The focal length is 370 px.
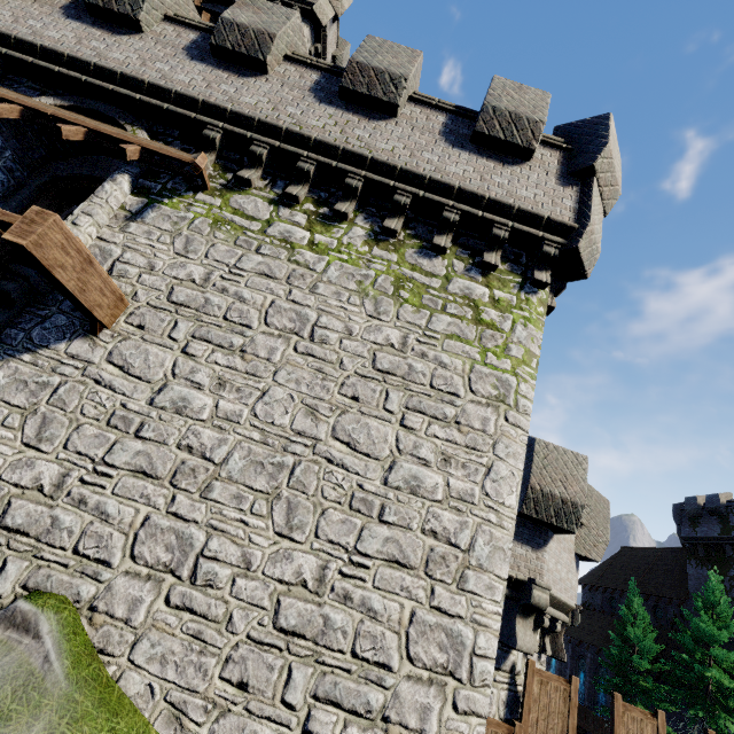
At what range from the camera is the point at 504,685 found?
305 inches

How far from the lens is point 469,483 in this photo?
5250 mm

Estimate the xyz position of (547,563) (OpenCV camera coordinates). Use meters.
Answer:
(4.18, 4.56, 8.50)

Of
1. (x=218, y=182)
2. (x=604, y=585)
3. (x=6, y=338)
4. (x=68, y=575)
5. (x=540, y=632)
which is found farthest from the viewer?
(x=604, y=585)

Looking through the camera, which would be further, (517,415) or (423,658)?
(517,415)

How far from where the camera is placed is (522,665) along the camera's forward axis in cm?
829

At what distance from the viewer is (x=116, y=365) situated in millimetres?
5395

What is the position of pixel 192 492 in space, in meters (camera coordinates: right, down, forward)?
(-2.28, 1.64, 4.79)

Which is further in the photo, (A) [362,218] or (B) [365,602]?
(A) [362,218]

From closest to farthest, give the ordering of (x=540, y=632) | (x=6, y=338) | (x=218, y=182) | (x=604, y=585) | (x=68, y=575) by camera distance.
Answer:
(x=68, y=575)
(x=6, y=338)
(x=218, y=182)
(x=540, y=632)
(x=604, y=585)

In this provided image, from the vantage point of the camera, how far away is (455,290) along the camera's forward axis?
672cm

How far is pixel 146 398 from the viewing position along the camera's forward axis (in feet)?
17.2

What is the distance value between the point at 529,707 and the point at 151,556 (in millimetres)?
8128

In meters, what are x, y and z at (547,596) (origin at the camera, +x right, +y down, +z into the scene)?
(3.90, 4.97, 7.93)

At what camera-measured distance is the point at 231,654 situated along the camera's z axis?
163 inches

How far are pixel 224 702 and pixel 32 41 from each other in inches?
478

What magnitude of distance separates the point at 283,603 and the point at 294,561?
1.50 feet

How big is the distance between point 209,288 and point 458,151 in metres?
5.77

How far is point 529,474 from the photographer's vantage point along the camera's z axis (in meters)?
8.53

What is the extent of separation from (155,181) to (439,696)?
30.2 ft

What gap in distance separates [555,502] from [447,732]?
556 cm

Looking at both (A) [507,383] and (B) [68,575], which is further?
(A) [507,383]

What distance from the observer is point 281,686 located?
406cm
